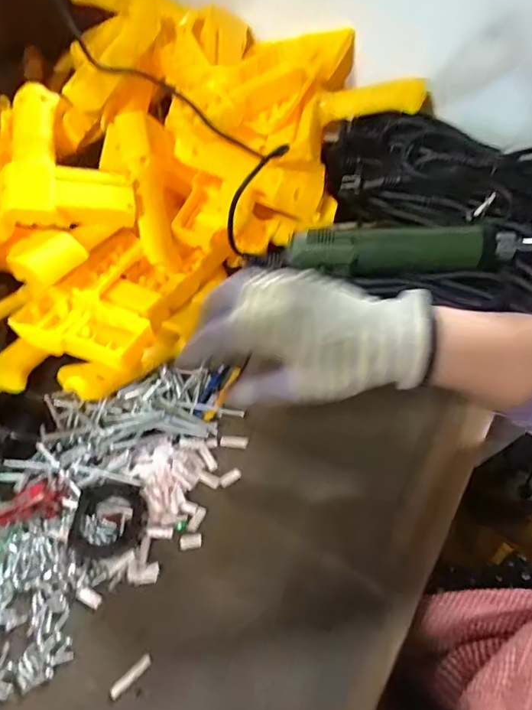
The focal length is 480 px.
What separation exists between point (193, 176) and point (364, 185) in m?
0.18

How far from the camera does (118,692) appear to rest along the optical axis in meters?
0.28

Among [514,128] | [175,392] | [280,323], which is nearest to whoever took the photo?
[280,323]

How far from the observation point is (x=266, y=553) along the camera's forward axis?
1.096 ft

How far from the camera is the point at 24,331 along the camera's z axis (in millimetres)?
415

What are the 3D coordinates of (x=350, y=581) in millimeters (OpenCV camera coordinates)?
(56, 151, 314)

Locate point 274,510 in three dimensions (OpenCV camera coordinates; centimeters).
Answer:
(0.6, 11.8, 35.9)

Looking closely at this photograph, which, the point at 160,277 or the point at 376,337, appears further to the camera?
the point at 160,277

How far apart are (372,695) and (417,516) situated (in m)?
0.12

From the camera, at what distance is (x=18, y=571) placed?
339 mm

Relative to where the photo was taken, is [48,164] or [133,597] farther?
[48,164]

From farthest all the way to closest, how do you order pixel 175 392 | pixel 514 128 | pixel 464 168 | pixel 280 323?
pixel 514 128
pixel 464 168
pixel 175 392
pixel 280 323

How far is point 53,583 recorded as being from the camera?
1.086 feet

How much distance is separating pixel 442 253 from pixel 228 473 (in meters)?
0.28

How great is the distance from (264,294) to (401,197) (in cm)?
27.4

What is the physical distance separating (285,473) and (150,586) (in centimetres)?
12.8

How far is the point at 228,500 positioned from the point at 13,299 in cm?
28.6

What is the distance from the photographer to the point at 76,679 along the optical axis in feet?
0.96

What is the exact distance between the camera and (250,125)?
0.48m

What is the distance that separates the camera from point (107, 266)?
0.47 metres

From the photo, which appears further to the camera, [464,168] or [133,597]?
[464,168]

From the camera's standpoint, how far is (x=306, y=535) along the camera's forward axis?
1.116 ft

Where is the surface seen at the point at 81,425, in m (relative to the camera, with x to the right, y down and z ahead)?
(-0.155, 0.059, 0.401)
